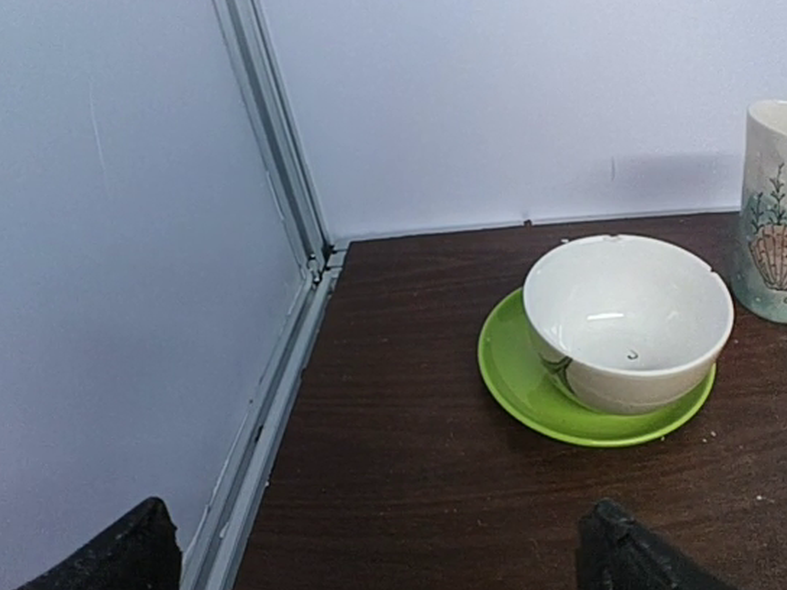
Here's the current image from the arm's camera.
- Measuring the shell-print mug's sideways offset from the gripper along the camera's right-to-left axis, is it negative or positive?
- Negative.
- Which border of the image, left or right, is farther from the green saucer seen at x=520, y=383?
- Left.
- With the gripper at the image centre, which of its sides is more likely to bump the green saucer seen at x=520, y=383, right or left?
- Right.
